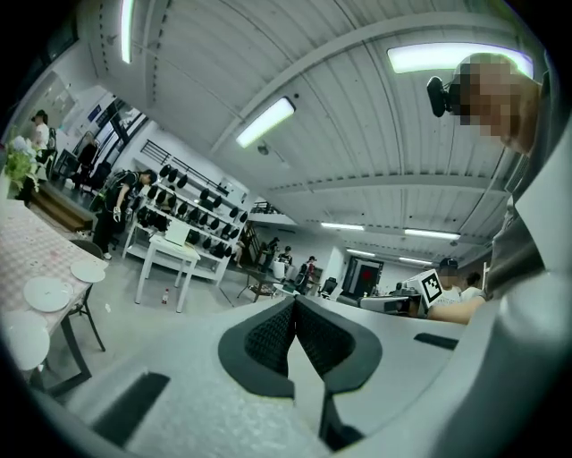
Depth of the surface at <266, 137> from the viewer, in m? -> ~2.108 metres
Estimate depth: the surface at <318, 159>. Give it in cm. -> ~223.3 centimetres
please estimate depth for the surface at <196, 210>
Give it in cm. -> ~227.3 centimetres
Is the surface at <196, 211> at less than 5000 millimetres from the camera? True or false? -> true
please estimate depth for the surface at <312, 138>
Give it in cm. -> ~183.4 centimetres
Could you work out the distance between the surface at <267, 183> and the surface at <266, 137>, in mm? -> ~1720 millimetres
